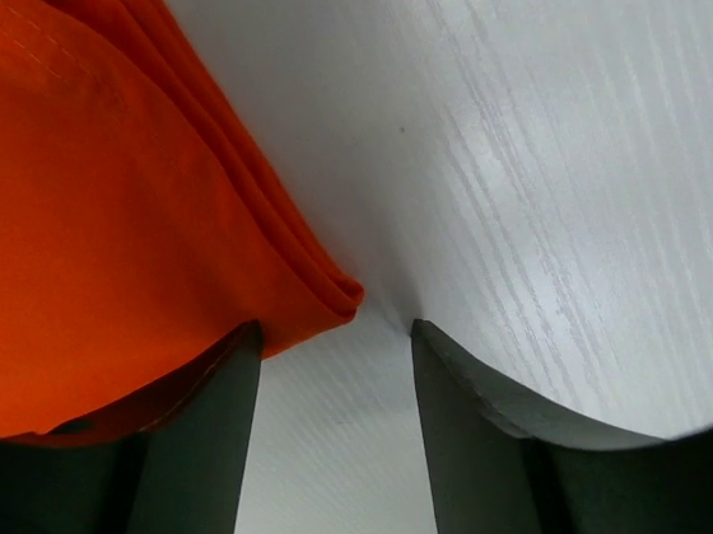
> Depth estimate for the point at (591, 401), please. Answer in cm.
17.3 centimetres
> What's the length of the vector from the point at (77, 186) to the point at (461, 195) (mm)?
99 millimetres
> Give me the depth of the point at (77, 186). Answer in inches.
4.9 inches
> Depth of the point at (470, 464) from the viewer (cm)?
8.2 centimetres
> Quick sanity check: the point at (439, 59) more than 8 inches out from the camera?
No
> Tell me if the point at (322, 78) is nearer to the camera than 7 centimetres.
No
